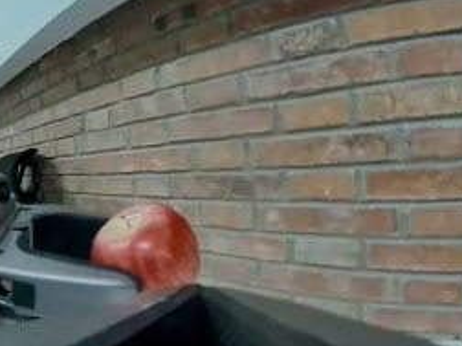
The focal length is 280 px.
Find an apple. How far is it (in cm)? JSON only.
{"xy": [149, 240], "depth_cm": 18.0}
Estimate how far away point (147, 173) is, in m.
0.62
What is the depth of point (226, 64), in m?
0.48
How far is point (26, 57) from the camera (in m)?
0.70
